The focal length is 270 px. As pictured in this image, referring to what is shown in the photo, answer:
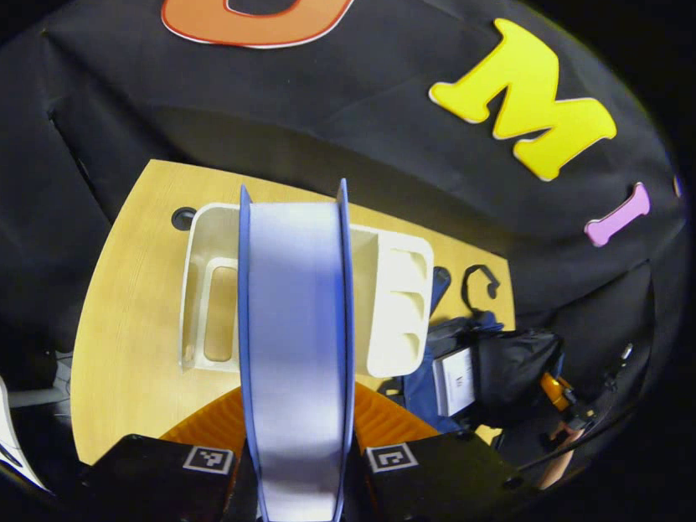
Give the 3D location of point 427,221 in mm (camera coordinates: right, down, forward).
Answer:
(193, -106, 613)

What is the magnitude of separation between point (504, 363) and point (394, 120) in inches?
22.48

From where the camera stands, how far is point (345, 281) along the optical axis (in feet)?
0.330

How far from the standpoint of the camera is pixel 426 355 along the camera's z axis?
48.9 cm

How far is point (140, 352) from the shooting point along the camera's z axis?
0.308 metres

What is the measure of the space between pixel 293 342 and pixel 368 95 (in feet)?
1.252

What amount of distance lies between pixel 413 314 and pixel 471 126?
0.342m

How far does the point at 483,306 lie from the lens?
24.95 inches

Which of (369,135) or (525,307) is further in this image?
(525,307)

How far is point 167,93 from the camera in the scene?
0.261m

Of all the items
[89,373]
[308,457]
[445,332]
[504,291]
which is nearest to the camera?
[308,457]

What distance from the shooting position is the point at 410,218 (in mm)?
614

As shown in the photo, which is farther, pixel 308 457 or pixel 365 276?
pixel 365 276

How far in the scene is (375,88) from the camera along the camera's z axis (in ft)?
0.987

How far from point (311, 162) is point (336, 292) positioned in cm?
42.6

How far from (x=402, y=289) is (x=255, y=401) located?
0.956 feet

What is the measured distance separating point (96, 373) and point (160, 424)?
151 mm

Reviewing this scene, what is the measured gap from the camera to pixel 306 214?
0.103 meters

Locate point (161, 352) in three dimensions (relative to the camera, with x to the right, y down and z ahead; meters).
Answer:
(-0.295, 0.169, 0.326)

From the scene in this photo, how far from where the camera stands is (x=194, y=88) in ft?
0.878

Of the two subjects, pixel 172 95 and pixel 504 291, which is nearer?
pixel 172 95

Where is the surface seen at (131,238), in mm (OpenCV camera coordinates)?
(-388, -52, 364)

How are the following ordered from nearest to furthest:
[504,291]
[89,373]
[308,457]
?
1. [308,457]
2. [89,373]
3. [504,291]
